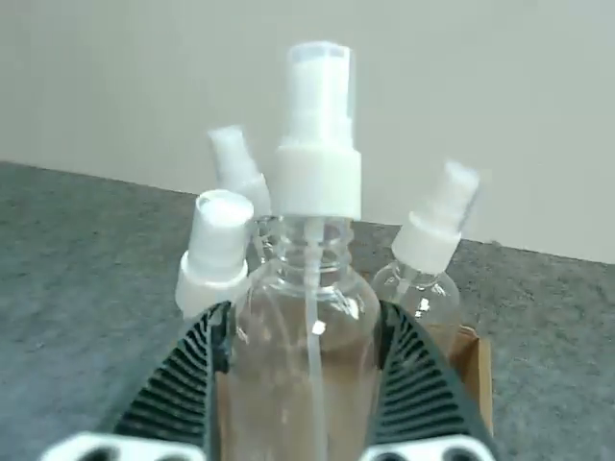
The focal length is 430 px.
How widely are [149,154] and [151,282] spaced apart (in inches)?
6.33

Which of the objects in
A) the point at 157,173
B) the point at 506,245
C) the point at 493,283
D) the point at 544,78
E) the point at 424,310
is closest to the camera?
the point at 424,310

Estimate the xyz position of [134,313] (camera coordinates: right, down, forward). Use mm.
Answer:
(-129, 58, 305)

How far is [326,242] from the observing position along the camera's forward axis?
106mm

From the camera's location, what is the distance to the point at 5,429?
232 millimetres

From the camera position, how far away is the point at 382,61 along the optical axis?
316 millimetres

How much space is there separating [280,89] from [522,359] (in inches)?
10.39

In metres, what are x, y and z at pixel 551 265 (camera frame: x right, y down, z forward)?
(0.180, 0.027, 0.338)

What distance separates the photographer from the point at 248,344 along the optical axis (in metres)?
0.11

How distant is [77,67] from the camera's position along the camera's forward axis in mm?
411

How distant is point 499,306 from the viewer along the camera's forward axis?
0.996 ft

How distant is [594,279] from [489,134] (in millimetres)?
134

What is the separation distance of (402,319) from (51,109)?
47.1 centimetres

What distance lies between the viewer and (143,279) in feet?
1.09

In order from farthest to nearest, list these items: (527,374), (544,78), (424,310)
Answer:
(544,78)
(527,374)
(424,310)

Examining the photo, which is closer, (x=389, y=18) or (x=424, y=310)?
(x=424, y=310)

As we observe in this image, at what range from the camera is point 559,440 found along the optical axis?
22.5cm

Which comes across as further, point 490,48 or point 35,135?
point 35,135

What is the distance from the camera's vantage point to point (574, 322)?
291mm

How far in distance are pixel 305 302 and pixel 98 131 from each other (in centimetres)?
41.7

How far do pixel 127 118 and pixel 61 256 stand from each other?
0.484 feet

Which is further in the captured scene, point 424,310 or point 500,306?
point 500,306

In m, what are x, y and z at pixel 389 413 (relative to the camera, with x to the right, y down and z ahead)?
(0.014, 0.037, 0.087)
